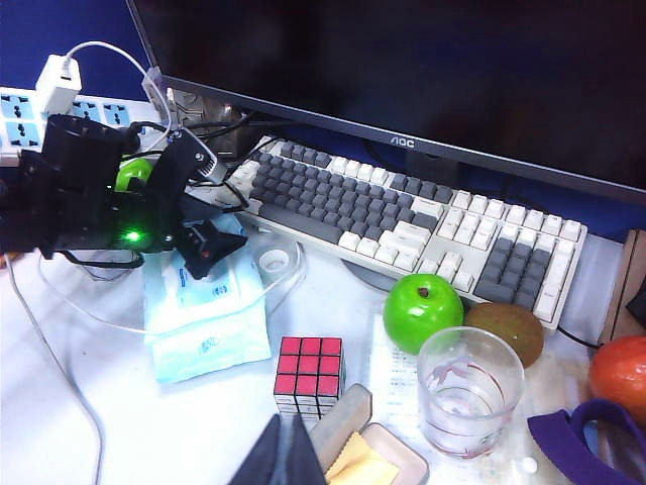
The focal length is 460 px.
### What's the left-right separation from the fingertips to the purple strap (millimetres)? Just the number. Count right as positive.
181

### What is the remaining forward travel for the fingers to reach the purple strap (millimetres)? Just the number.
166

